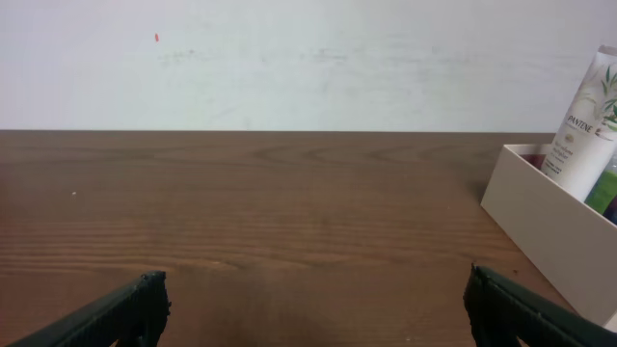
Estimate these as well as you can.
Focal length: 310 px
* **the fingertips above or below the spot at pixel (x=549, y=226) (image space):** below
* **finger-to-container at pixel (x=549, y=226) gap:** 32cm
